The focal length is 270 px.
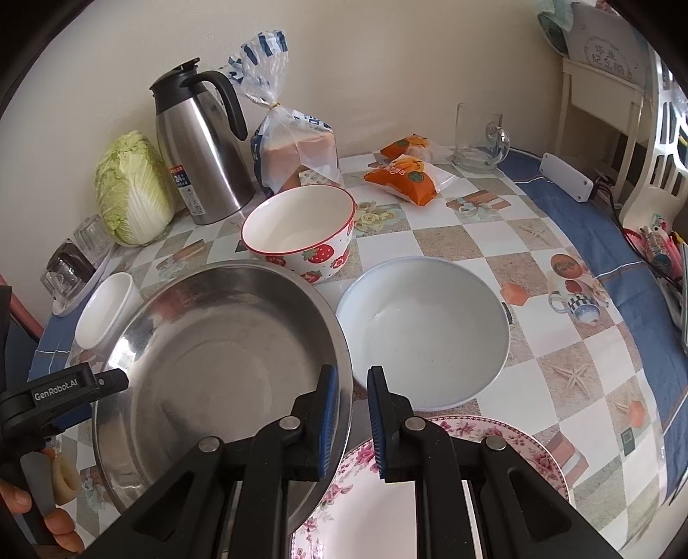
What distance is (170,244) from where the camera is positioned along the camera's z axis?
36.9cm

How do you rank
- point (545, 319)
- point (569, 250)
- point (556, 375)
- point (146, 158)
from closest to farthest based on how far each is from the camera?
point (556, 375) → point (545, 319) → point (569, 250) → point (146, 158)

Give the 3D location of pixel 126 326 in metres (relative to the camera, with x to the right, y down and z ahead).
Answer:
(-0.213, 0.022, 0.186)

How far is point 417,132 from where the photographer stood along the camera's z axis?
1.424 ft

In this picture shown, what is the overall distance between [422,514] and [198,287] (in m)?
0.238

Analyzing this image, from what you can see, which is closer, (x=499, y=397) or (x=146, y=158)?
(x=499, y=397)

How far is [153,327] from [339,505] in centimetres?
22.2

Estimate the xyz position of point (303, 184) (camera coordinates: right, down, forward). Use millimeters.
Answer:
(-65, -174, 354)

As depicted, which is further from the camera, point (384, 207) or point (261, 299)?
point (384, 207)

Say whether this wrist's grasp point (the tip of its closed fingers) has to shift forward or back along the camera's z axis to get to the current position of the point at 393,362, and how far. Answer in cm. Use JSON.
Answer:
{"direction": "forward", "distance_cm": 6.0}

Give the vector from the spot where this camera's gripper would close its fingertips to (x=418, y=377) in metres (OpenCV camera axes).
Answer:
(0.049, 0.017, 0.051)

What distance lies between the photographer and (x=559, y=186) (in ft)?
1.109

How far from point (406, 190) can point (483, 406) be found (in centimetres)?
26.7

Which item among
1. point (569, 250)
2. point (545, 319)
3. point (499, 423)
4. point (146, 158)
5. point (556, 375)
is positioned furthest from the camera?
point (146, 158)

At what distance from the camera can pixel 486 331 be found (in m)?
0.162

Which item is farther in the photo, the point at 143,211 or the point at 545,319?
the point at 143,211

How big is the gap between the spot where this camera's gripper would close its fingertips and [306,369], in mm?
53

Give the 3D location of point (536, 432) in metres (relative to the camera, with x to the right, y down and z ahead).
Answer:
(0.144, 0.099, 0.146)

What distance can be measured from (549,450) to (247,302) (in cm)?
27.7

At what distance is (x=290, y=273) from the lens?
192mm

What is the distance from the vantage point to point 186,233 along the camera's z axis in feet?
1.256

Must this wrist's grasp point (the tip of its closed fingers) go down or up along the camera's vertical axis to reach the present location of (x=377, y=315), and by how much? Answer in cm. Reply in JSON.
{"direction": "up", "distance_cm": 2.7}

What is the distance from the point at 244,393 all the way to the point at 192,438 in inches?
2.26

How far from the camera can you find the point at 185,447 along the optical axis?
0.147 meters

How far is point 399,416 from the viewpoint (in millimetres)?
84

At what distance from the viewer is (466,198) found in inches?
12.81

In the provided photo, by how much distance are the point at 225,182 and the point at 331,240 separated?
0.266m
